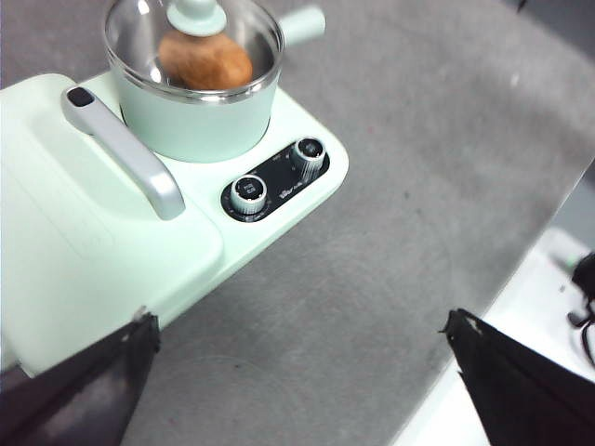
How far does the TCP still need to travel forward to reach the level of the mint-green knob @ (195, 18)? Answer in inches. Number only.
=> 11.3
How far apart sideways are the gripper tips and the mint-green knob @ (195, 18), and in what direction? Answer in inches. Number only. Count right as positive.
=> -3.6
